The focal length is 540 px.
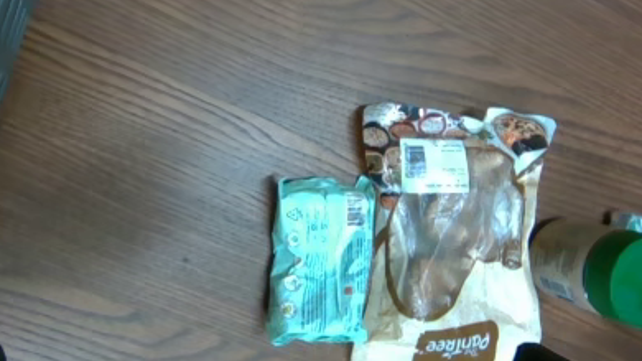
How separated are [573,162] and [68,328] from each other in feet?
1.394

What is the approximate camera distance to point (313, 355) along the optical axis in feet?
1.368

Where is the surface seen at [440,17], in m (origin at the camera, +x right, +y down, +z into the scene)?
(0.092, -0.128, 0.431)

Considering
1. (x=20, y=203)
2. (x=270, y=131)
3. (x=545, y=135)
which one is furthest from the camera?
(x=545, y=135)

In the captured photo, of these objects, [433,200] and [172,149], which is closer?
[172,149]

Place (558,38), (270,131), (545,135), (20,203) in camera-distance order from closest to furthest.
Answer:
(20,203) → (270,131) → (545,135) → (558,38)

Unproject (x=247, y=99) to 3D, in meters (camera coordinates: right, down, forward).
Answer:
(-0.054, -0.059, 0.386)

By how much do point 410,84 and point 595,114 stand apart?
0.173m

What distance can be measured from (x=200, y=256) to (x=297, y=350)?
106 mm

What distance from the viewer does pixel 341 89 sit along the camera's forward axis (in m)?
0.409

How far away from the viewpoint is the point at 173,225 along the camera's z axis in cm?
37.5

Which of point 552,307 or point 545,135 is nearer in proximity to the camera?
point 545,135

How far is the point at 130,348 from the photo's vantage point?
0.371 metres

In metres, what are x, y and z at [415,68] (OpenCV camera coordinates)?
(0.072, -0.087, 0.428)

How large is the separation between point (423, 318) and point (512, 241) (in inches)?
3.76

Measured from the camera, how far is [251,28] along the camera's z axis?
0.383 m

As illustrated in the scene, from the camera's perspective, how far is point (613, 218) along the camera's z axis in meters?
0.498

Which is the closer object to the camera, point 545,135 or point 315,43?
point 315,43

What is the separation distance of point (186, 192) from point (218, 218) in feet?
0.098

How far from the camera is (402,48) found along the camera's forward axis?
0.423 metres

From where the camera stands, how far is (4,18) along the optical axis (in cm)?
23.4

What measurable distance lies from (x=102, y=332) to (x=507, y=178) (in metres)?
0.321

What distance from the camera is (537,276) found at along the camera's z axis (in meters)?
0.462
